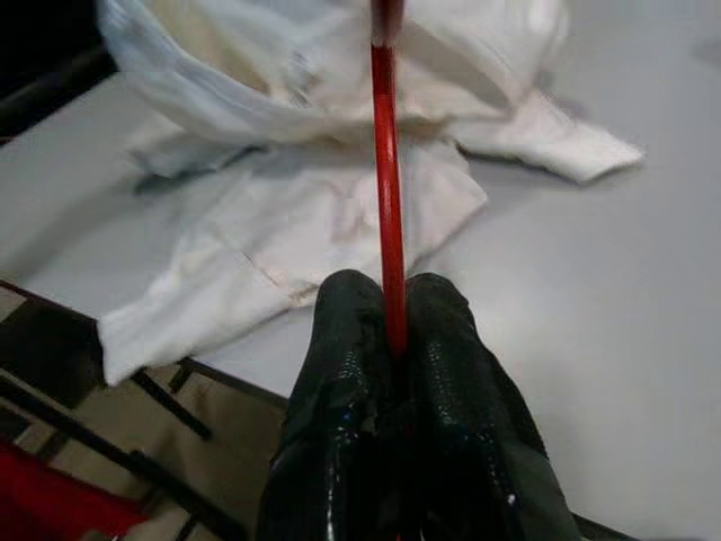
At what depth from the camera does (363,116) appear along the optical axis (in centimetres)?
24.9

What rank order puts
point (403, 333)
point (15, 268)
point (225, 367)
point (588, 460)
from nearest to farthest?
point (403, 333)
point (588, 460)
point (225, 367)
point (15, 268)

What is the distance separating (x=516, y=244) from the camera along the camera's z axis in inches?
8.99

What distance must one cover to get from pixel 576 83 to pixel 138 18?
282 mm

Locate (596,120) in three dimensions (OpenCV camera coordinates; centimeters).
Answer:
(14.6, -9.1, 28.3)

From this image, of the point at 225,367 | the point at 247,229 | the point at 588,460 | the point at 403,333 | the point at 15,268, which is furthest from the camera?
the point at 15,268

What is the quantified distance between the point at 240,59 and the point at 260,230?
0.098m

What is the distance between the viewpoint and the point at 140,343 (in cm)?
23.5

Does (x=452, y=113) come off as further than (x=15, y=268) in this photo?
No

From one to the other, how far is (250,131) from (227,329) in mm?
113

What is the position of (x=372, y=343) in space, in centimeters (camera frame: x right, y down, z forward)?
(0.1, 1.2, 6.9)

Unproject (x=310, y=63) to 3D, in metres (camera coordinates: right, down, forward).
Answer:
(-0.028, -0.108, 0.241)

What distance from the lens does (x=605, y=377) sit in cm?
16.6

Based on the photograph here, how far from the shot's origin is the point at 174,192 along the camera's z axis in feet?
1.280

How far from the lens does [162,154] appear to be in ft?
1.296

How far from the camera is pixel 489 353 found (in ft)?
0.235

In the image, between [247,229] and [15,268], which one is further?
[15,268]

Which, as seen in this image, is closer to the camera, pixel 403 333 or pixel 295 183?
pixel 403 333

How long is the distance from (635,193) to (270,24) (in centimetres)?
21.1

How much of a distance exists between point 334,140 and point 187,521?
2.909 ft

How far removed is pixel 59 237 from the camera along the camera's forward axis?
0.402m

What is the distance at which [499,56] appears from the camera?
0.243 m

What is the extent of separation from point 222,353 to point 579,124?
0.242m
